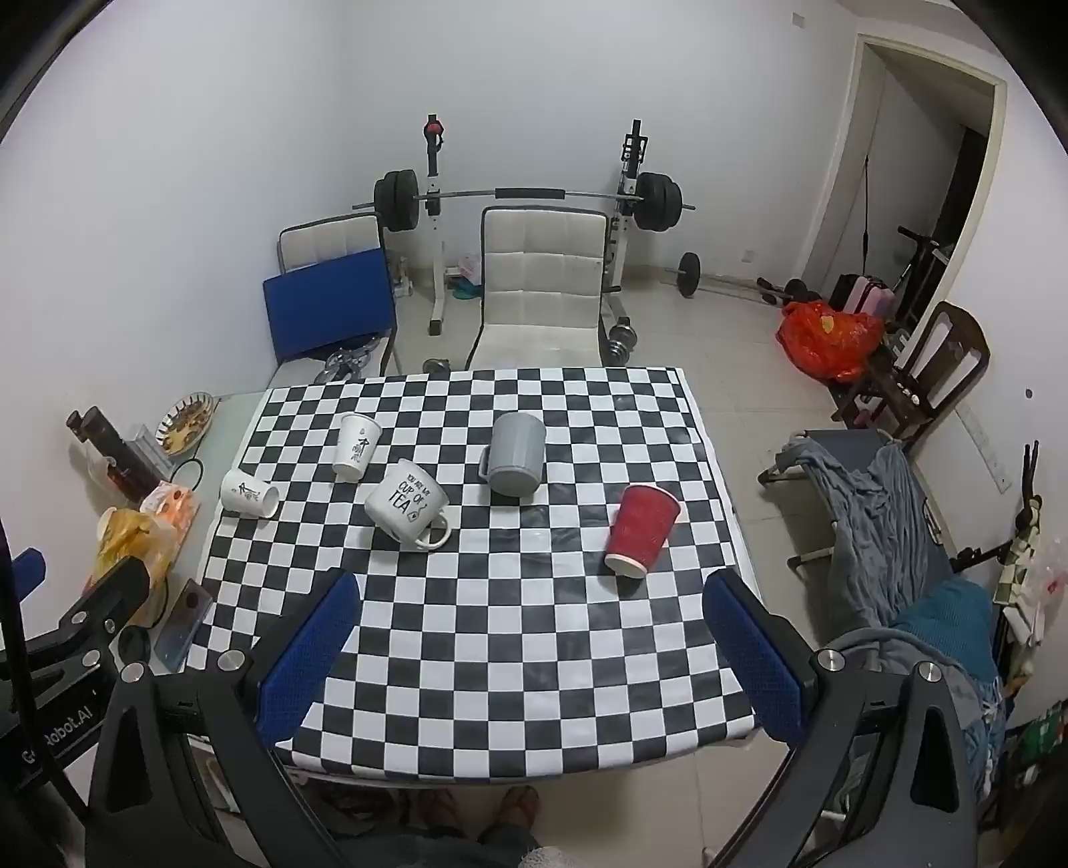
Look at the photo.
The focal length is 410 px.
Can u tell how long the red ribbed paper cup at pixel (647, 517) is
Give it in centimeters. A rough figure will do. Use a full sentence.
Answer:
From one end to the other, the red ribbed paper cup at pixel (647, 517) is roughly 13 centimeters.
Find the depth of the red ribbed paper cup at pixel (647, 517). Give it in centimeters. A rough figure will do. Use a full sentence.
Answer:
The estimated depth of the red ribbed paper cup at pixel (647, 517) from the camera is 54 centimeters.
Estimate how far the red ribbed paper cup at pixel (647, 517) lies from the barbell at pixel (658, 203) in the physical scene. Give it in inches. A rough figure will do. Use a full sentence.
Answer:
The 3D distance between the barbell at pixel (658, 203) and the red ribbed paper cup at pixel (647, 517) comes to 72 inches.
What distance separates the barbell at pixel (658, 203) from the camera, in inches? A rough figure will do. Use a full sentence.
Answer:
The distance from the camera to the barbell at pixel (658, 203) is 67 inches.
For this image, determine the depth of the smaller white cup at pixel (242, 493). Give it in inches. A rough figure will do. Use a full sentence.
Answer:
The smaller white cup at pixel (242, 493) appears at a camera distance of 21 inches.
